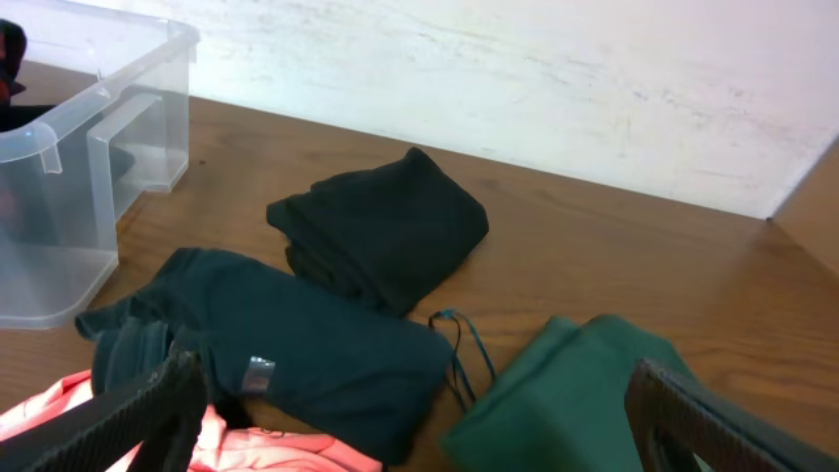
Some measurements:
- side offset the dark teal garment located at (303, 342): Left 0.06 meters
